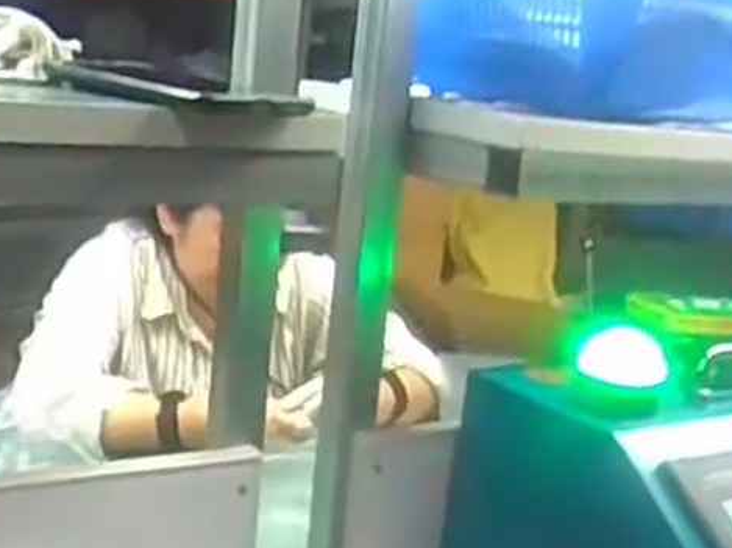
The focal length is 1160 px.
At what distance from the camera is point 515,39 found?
2.536 feet

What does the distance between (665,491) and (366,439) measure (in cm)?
22.4

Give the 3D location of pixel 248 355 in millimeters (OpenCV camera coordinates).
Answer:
(-77, 54, 763)

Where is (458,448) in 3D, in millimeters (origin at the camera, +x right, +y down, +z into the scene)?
(65, 124, 824)

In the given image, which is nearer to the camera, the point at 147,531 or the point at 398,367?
the point at 147,531

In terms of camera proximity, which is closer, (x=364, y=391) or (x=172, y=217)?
(x=364, y=391)

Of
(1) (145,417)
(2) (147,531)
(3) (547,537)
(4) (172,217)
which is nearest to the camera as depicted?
(2) (147,531)

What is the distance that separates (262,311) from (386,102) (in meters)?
0.159

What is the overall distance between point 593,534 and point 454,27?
1.169 ft

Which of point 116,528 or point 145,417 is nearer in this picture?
point 116,528

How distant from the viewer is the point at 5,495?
74.3cm

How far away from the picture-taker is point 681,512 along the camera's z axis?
2.092ft

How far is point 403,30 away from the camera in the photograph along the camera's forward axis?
758 millimetres

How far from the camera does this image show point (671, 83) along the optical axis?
2.585 feet

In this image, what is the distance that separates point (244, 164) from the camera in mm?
693

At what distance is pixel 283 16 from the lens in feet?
2.333

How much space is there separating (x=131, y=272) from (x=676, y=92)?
86.2 centimetres

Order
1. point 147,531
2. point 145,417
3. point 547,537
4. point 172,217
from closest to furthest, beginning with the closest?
point 147,531 → point 547,537 → point 145,417 → point 172,217

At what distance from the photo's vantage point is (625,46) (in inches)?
28.97

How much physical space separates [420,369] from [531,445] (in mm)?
707

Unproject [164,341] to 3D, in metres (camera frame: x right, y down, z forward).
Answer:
(-0.260, 0.087, 1.489)

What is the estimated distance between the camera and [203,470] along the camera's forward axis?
0.741 m

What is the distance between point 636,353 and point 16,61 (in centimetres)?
40.9
